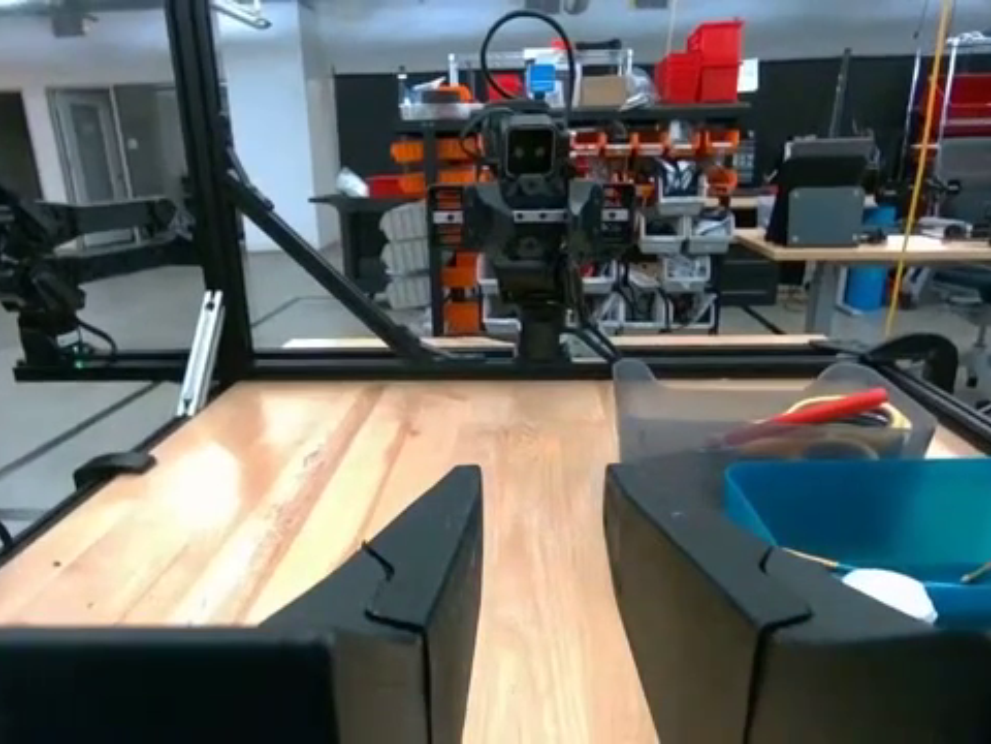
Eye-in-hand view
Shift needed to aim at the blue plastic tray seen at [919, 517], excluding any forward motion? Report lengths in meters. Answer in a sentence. 0.260 m to the right and 0.167 m down should do it.
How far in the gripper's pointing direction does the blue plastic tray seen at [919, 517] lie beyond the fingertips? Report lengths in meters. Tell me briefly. Roughly 0.253 m ahead of the tips.
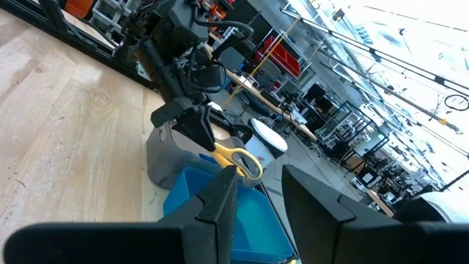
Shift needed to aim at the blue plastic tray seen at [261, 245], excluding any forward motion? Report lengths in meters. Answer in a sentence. 0.033 m to the right and 0.261 m down should do it.
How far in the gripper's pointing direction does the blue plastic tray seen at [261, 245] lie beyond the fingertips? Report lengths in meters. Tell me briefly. Roughly 0.212 m ahead of the tips.
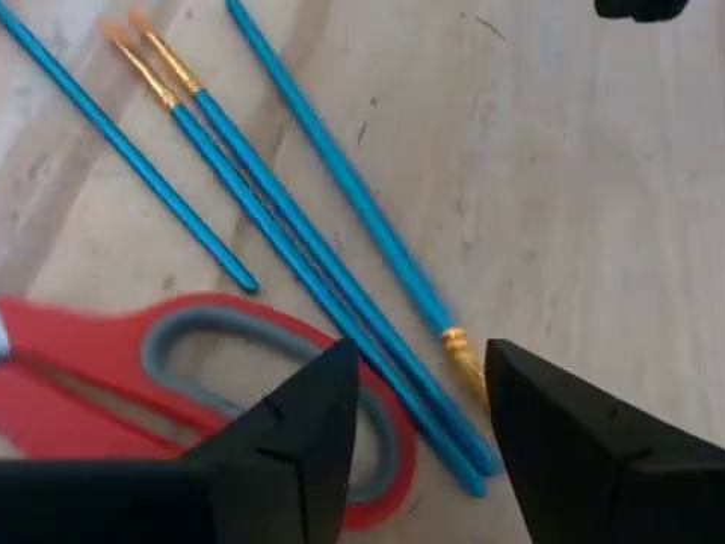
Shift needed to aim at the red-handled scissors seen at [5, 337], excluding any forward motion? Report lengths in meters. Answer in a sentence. 0.090 m to the left and 0.006 m up should do it.
